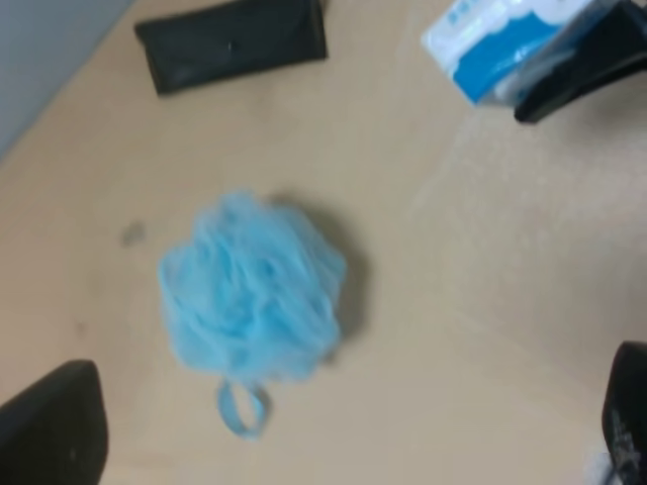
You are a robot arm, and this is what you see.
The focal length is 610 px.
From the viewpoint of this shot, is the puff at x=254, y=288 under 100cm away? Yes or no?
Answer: Yes.
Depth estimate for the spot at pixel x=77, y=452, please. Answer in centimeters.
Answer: 11.1cm.
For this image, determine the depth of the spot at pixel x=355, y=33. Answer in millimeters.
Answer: 585mm.
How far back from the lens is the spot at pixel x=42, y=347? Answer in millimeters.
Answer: 527mm.
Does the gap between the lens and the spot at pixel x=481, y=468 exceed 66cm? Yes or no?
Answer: No.
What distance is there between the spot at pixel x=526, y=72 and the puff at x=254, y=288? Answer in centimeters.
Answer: 22.2cm.
